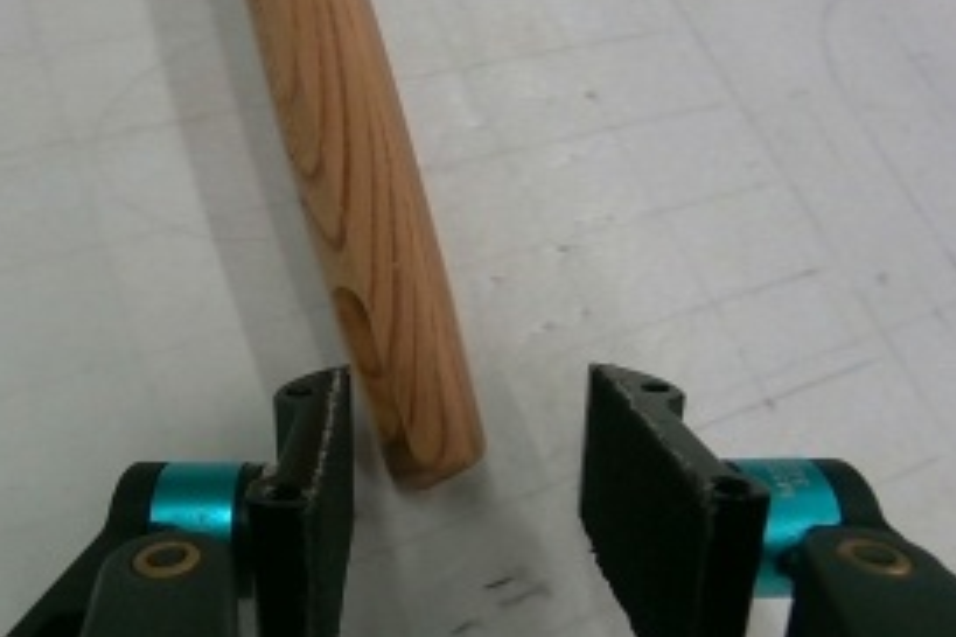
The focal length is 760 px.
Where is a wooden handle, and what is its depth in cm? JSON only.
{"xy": [344, 127], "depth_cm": 10.8}
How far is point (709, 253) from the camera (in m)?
0.136
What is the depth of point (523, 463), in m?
0.116
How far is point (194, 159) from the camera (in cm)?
12.4
